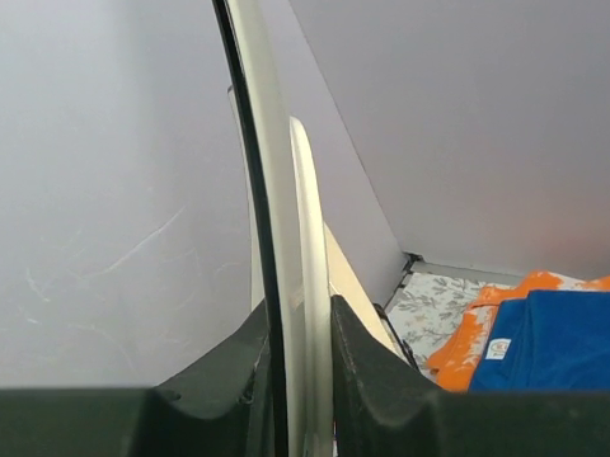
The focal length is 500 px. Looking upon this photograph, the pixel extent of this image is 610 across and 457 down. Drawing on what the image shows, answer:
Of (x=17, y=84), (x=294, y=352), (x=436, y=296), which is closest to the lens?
(x=294, y=352)

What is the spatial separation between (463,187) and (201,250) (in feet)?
1.132

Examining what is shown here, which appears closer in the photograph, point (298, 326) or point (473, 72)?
point (298, 326)

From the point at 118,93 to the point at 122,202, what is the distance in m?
0.099

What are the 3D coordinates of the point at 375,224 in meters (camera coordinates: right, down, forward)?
(0.108, -0.007, 0.759)

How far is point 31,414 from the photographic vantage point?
33 mm

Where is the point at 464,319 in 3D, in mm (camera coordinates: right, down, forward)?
(195, 111, 603)

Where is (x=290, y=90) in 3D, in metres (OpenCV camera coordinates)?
(-0.018, -0.168, 0.612)

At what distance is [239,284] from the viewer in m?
0.572

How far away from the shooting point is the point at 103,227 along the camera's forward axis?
0.453 meters

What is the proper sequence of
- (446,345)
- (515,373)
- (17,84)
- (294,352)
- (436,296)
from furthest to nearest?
1. (436,296)
2. (446,345)
3. (515,373)
4. (17,84)
5. (294,352)

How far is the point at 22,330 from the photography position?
0.409 meters

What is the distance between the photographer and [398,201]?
2.410 feet

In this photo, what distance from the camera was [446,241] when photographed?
733 mm

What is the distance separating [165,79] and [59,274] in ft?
0.685

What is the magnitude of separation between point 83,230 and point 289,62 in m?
0.315

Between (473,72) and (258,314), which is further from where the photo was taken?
(473,72)

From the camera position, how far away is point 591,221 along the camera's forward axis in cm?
56.7

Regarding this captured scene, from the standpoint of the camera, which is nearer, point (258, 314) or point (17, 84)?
point (258, 314)

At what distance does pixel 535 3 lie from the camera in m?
0.453

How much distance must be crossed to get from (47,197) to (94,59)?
128 millimetres

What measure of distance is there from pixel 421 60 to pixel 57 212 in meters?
0.405

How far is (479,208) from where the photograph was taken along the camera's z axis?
2.139 ft
